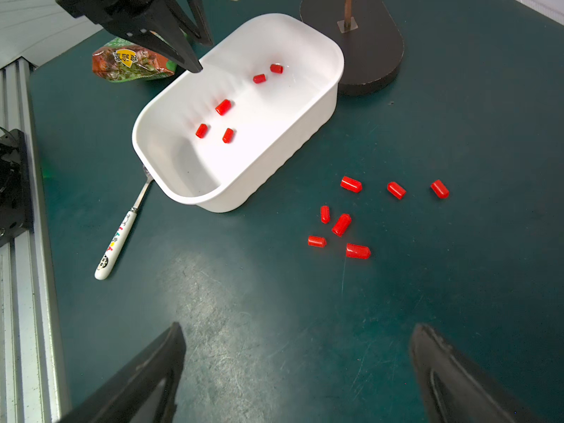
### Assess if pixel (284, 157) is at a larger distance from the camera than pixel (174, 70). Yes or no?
no

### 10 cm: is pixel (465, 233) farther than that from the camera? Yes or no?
yes

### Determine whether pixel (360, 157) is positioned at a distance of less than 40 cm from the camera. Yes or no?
yes

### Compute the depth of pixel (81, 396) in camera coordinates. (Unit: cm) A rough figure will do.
26

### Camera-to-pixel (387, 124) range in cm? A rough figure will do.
30

